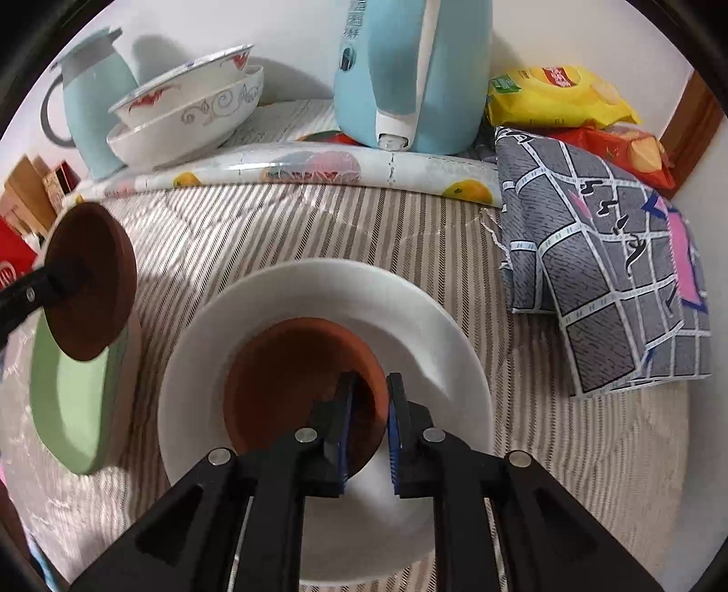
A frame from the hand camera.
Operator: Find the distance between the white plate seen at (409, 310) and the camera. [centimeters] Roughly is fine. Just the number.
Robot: 11
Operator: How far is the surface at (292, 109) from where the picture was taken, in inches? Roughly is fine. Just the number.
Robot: 11
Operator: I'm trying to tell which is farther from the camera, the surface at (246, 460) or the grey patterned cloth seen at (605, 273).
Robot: grey patterned cloth seen at (605, 273)
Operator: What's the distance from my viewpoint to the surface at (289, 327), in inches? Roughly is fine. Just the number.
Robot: 5
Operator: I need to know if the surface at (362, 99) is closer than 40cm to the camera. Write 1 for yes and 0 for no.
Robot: 1
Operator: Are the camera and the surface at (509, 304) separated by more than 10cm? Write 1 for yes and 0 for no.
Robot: 1
